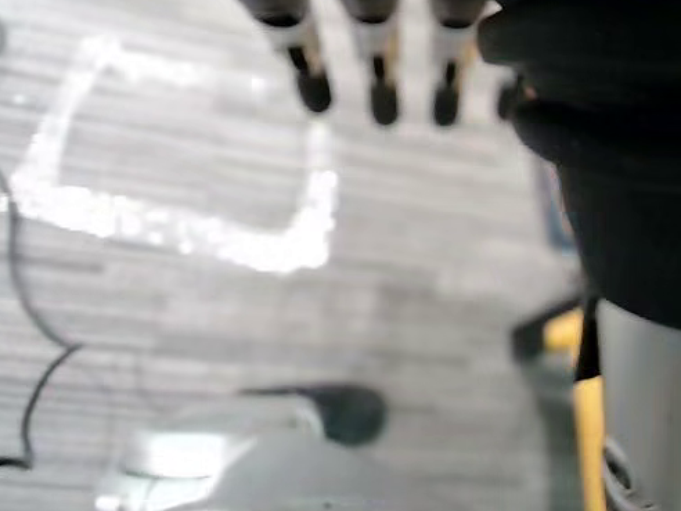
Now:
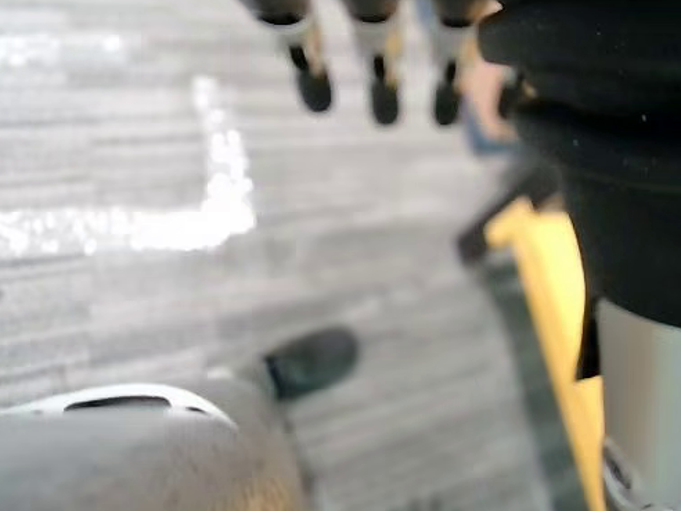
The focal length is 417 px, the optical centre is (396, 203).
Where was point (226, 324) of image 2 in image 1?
[278, 350]
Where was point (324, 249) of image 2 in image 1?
[381, 303]
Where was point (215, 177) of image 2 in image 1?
[304, 210]
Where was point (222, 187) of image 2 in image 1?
[307, 220]
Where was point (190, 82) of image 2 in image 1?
[308, 126]
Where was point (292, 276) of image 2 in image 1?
[346, 321]
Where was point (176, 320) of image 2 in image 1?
[234, 332]
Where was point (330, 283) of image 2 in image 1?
[379, 338]
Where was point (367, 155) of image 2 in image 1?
[443, 224]
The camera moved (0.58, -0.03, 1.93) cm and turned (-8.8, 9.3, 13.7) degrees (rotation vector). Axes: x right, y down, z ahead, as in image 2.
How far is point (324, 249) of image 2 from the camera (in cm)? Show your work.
Same point in image 1: (381, 303)
Lens distortion: small
Corrected for the turn = (381, 303) rotated by (8.8, -9.3, -13.7) degrees = (331, 247)
Disparity in x = 331 - 324 = 7 px, too small to triangulate
Depth: about 55.8 cm
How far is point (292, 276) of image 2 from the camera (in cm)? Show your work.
Same point in image 1: (346, 321)
Lens distortion: small
Corrected for the turn = (346, 321) rotated by (8.8, -9.3, -13.7) degrees = (301, 273)
Disparity in x = 301 - 292 = 9 px, too small to triangulate
Depth: about 53.3 cm
